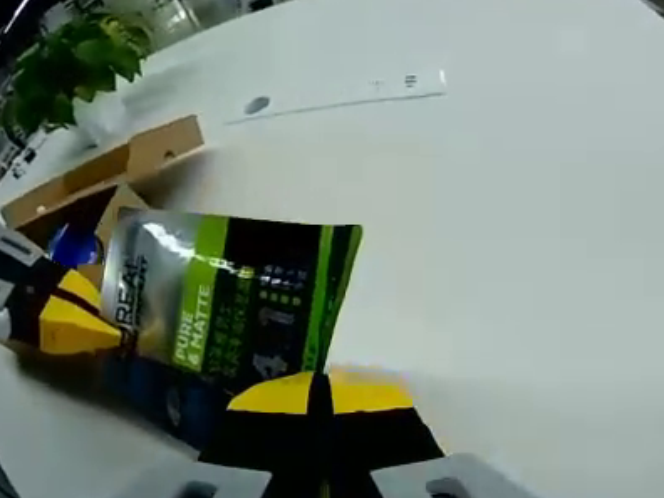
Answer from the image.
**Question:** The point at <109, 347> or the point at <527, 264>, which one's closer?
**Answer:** point at <109, 347>

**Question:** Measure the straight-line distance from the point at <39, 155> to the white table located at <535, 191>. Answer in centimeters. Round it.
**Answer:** 141

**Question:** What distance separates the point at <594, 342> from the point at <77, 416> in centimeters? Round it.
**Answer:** 42

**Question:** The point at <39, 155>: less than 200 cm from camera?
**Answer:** Yep

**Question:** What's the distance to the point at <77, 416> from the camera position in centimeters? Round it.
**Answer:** 25

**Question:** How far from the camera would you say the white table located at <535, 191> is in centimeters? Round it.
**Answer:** 24

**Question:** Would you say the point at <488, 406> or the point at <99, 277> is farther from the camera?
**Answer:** point at <99, 277>

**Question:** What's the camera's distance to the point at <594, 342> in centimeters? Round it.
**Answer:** 17

